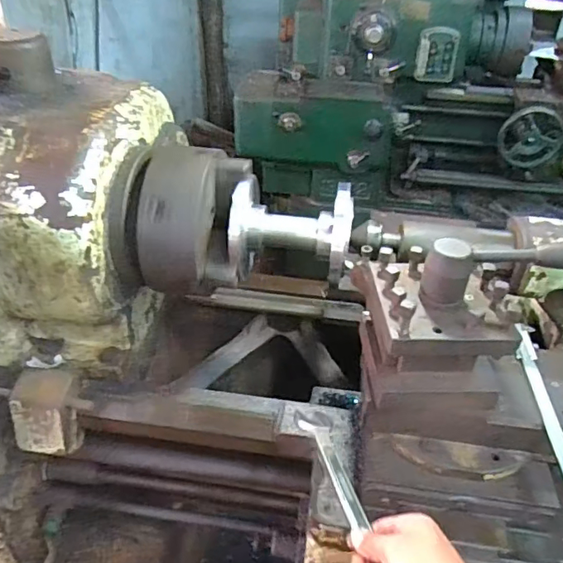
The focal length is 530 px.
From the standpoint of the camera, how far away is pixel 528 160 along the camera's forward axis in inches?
79.53

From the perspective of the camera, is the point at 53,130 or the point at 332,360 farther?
the point at 332,360

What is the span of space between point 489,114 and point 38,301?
194.7cm

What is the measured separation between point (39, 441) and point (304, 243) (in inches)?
19.44

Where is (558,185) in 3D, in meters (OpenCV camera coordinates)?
(1.159, -0.400, 2.216)

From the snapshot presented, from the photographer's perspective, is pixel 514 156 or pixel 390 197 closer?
pixel 514 156

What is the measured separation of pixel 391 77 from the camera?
2025 millimetres

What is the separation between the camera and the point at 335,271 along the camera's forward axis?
2.483 feet

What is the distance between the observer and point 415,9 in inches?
75.01

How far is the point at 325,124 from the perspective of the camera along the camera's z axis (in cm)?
204.5

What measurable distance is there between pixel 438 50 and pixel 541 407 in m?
1.690

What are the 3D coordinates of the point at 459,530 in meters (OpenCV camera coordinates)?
(0.208, 0.291, 0.619)

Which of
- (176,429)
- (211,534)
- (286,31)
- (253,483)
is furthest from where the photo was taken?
(286,31)

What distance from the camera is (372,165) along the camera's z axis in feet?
6.933

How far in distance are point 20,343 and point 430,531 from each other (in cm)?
70.8

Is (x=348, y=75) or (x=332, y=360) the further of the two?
(x=348, y=75)

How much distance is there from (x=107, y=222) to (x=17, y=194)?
4.51 inches

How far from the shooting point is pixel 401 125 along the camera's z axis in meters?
2.061

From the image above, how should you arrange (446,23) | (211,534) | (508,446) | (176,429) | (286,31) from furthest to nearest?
(286,31), (446,23), (211,534), (176,429), (508,446)

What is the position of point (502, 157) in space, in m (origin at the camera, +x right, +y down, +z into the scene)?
(0.868, -0.487, 2.083)

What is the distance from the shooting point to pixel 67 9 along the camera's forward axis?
85.95 inches

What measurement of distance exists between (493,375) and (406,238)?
22.9cm

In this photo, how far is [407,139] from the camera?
2144mm
